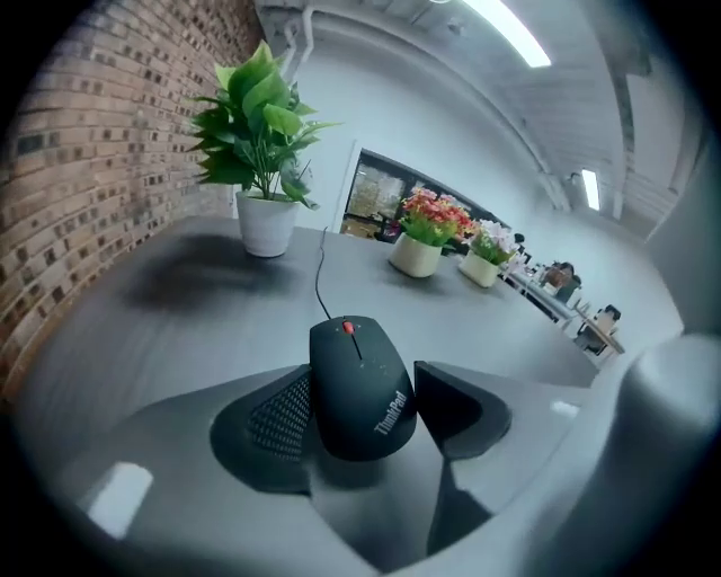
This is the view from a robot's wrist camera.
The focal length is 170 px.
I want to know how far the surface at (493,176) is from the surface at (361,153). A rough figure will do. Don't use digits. two hundred fifty centimetres
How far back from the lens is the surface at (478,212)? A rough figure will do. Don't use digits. two hundred eighty-two centimetres
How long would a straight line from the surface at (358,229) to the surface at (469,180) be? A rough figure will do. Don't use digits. two hundred eight centimetres
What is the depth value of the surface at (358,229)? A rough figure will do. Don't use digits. two hundred fifty-three centimetres
